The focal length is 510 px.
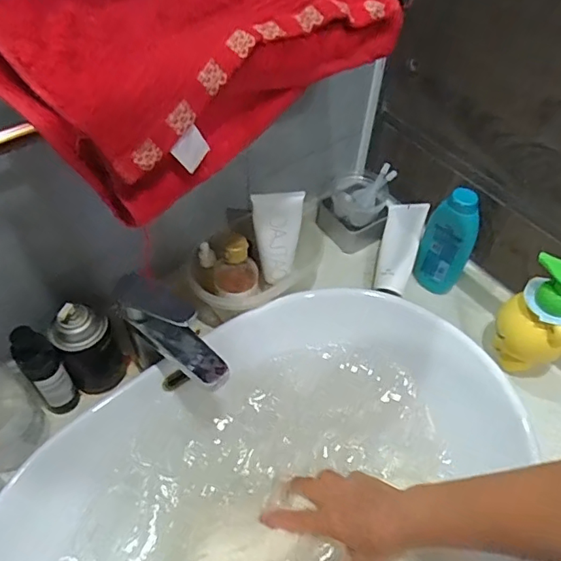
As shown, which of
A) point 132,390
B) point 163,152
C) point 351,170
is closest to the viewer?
point 163,152

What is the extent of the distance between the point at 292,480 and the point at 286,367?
133 mm

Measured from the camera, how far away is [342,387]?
644 mm

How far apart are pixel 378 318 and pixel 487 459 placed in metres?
0.20

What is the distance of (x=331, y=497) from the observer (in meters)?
0.55

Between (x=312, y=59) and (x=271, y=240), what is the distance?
9.93 inches

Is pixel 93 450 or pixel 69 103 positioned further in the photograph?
pixel 93 450

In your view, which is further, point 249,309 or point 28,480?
point 249,309

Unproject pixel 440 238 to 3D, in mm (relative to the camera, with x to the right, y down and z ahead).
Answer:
(207, -54, 668)

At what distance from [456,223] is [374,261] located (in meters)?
0.15

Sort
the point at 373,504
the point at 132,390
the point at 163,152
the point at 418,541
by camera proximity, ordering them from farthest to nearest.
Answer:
1. the point at 132,390
2. the point at 373,504
3. the point at 418,541
4. the point at 163,152

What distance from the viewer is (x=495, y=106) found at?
561mm

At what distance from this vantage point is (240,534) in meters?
0.55

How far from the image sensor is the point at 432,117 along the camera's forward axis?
0.64 metres

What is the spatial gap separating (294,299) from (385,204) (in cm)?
23.2

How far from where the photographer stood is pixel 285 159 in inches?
28.94

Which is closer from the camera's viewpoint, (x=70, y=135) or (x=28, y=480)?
(x=70, y=135)

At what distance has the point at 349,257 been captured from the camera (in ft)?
2.52

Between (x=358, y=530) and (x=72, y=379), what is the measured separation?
352 millimetres

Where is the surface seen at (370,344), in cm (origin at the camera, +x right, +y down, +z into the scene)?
(11.5, 8.2, 65.6)

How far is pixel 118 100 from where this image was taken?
34.0 cm

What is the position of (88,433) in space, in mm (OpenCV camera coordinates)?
(-208, 165, 557)

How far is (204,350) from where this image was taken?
52.4 cm
